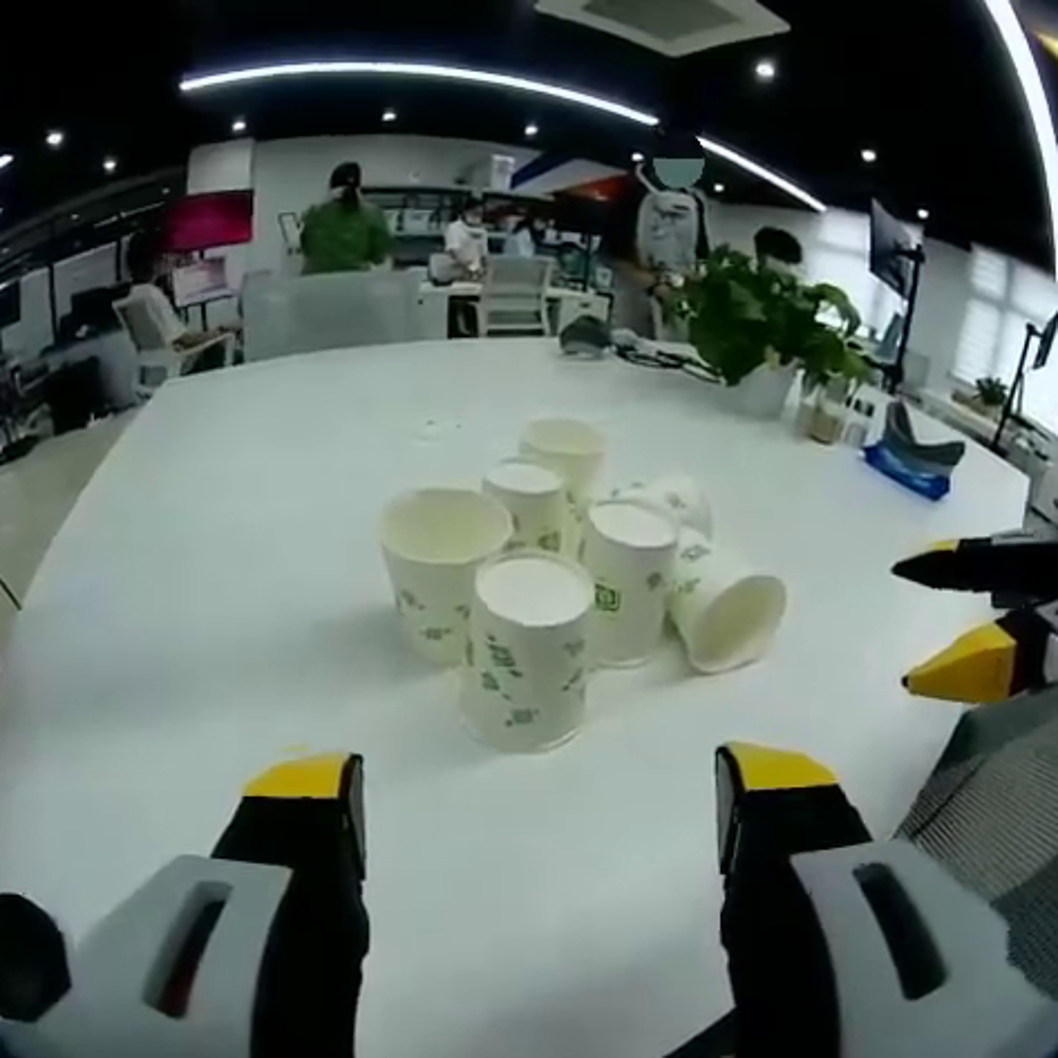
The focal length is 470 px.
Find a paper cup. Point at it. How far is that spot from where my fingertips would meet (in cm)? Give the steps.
Where the fingertips would meet: pixel (525, 720), depth ≈ 12.4 cm
Paper cup: pixel (437, 531), depth ≈ 25.4 cm
Ahead = object depth - fingertip depth = 25.4 - 12.4 = 13.0 cm
Right of the fingertips ≈ -5.1 cm
Down from the fingertips ≈ -5.4 cm
Total distance = √(ahead² + right² + down²) = √(13.0² + (-5.1)² + (-5.4)²) = 15.0 cm
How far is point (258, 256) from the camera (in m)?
3.33
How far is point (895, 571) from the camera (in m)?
0.23
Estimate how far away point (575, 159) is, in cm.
436.3
